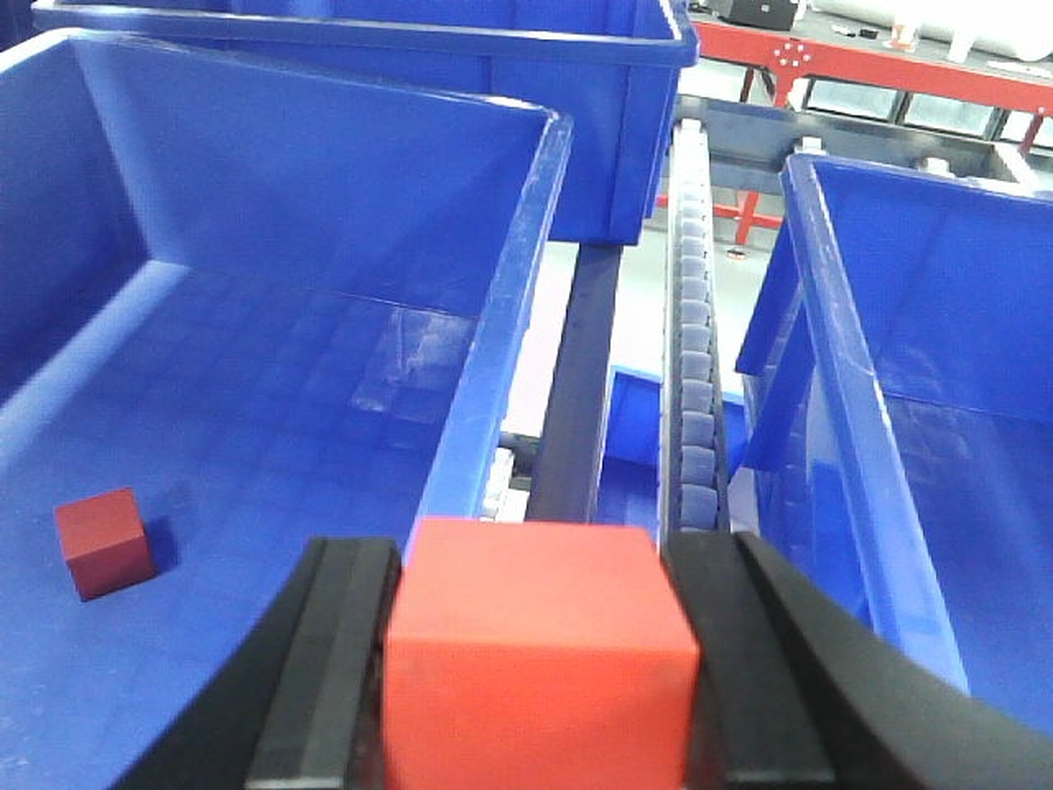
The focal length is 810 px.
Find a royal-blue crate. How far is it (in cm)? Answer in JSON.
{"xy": [496, 379], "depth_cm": 31.9}
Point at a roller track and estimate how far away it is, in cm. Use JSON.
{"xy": [695, 364], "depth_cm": 63.4}
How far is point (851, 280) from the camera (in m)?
0.576
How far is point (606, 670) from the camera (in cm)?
8.5
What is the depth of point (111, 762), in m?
0.348
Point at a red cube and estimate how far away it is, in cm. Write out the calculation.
Position in the image: (542, 650)
Edges: (385, 652), (700, 662)
Size in pixels = √((700 − 385)² + (662 − 652)²) = 315 px
Real size ≈ 3.3 cm
Distance = focal length × real size / size in pixels = 810 × 3.3 / 315 = 8.5 cm
